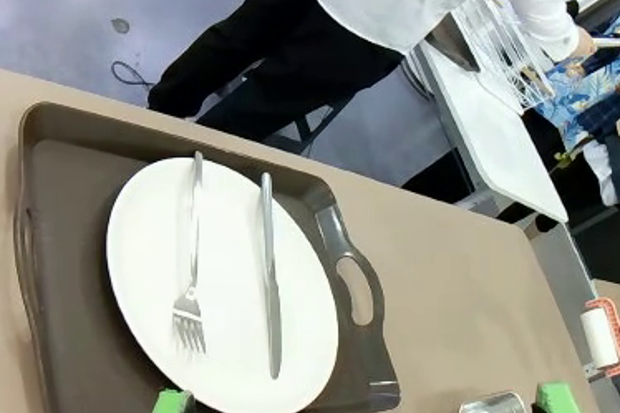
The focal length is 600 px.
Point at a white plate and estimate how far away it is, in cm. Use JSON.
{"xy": [231, 380], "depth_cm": 48.2}
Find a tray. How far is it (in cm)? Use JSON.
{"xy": [101, 385], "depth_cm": 40.3}
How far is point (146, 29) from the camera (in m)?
1.775
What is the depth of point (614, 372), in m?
0.971
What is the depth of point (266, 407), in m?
0.489
